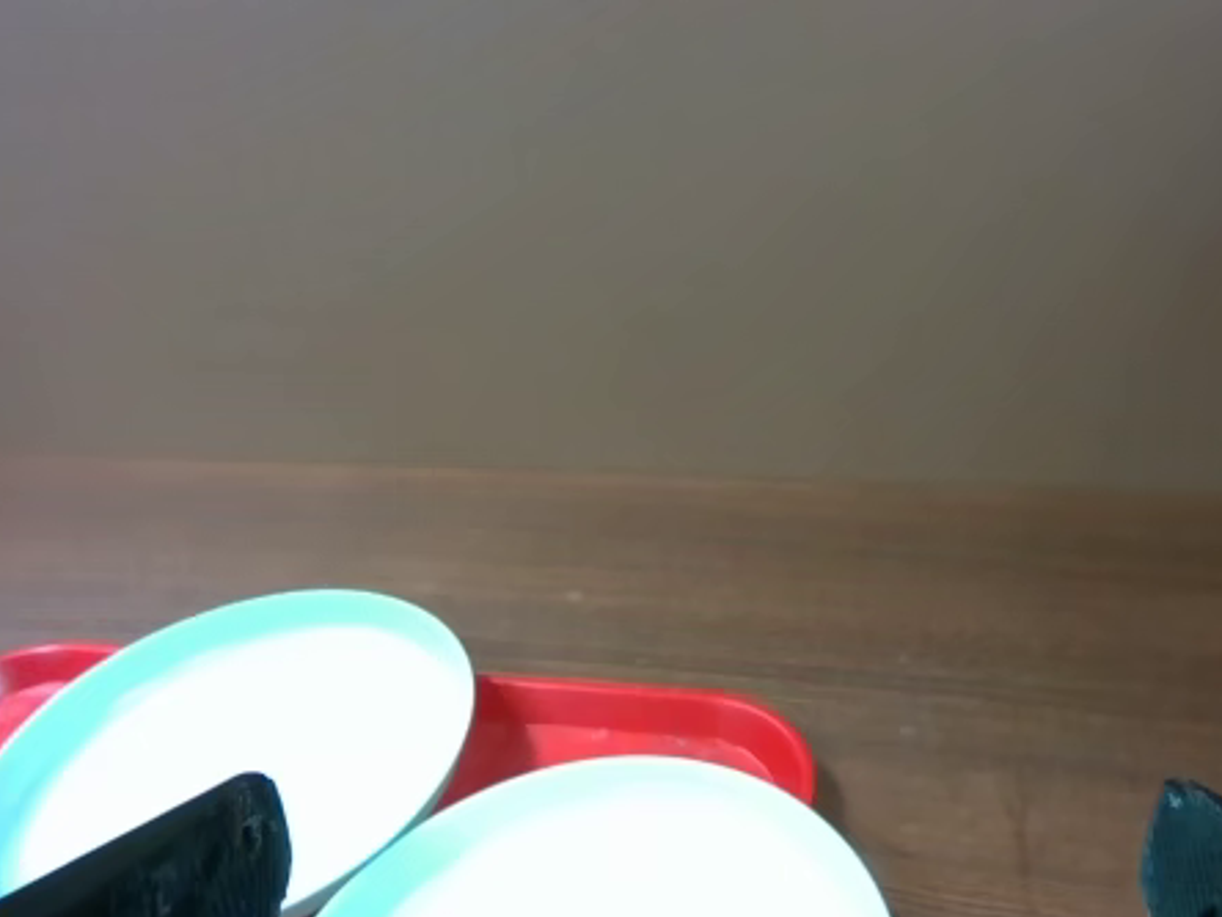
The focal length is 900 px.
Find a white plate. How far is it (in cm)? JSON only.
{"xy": [304, 687], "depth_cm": 40.6}
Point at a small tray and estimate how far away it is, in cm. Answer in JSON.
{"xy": [549, 720], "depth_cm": 39.2}
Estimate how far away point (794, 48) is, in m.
0.512
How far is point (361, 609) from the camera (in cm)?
42.0
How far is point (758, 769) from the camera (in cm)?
36.4
